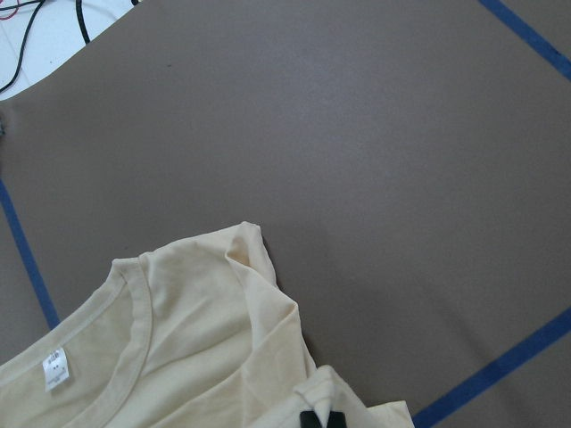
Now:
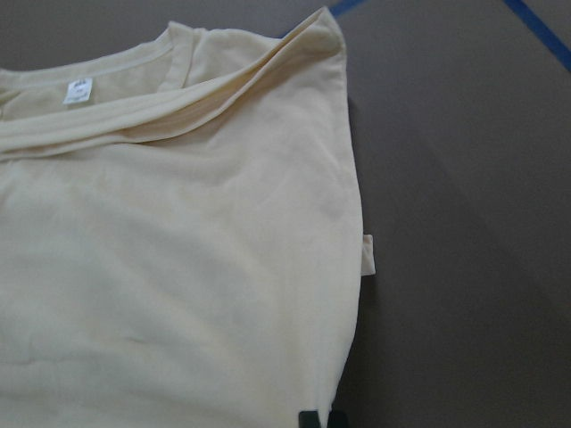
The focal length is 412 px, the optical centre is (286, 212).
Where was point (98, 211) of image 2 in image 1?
out of view
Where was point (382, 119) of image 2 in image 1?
out of view
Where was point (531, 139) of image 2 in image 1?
out of view
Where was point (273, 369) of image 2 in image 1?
out of view
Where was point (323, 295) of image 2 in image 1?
out of view
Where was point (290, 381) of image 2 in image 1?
out of view
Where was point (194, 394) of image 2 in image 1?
out of view
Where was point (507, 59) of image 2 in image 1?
out of view
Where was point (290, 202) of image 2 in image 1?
out of view
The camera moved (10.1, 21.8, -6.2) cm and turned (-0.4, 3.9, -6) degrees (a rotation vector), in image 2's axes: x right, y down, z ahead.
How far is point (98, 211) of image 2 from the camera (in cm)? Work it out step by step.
In image 1: out of view, so can't triangulate
Depth by eye ~ 27.8 cm
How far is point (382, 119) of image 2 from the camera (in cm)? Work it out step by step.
In image 1: out of view, so can't triangulate
Depth by eye ~ 27.6 cm
